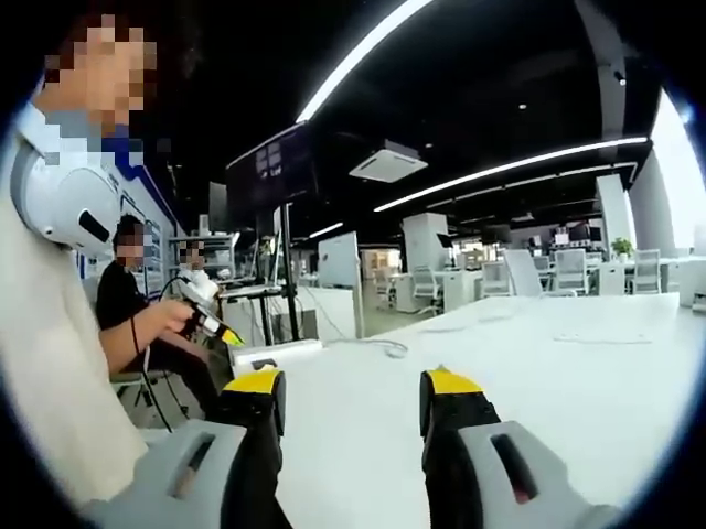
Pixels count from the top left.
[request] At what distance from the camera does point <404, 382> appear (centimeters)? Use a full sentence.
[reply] From where the picture was taken, point <404, 382> is about 34.5 centimeters away.
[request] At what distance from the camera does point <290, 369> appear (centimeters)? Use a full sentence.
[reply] From where the picture was taken, point <290, 369> is about 42.5 centimeters away.
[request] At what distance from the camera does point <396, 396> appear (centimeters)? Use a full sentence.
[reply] From where the picture was taken, point <396, 396> is about 30.4 centimeters away.
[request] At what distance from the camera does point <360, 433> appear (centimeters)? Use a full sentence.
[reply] From where the picture was taken, point <360, 433> is about 22.1 centimeters away.
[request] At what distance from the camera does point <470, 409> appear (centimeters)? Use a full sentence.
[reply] From where the picture was taken, point <470, 409> is about 6.9 centimeters away.
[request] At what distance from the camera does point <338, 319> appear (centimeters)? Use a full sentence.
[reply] From where the picture was taken, point <338, 319> is about 211.7 centimeters away.
